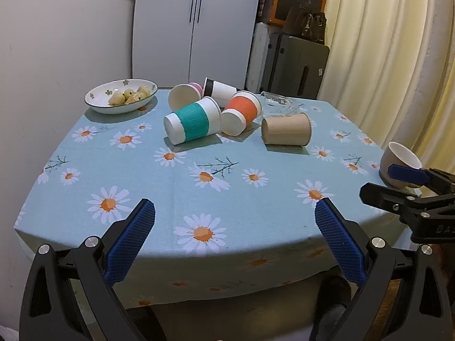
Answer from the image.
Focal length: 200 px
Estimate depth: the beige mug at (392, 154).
Maybe 0.316 metres.
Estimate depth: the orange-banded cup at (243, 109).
Maybe 0.392 metres.
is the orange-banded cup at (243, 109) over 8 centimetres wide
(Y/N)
N
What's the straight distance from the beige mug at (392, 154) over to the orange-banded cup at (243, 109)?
They're about 0.326 metres apart.
